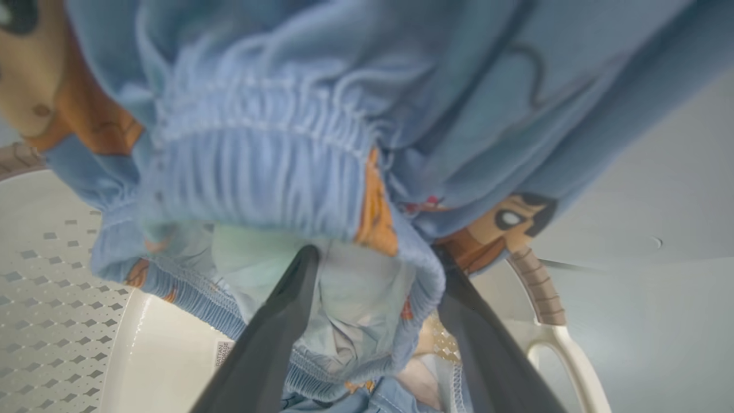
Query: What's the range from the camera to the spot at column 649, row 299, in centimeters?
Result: about 33.6 centimeters
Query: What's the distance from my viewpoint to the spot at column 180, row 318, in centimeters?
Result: about 19.8 centimeters
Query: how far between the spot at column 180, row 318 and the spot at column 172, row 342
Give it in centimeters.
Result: about 1.6 centimeters
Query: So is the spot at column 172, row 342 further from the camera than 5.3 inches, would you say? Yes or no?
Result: yes
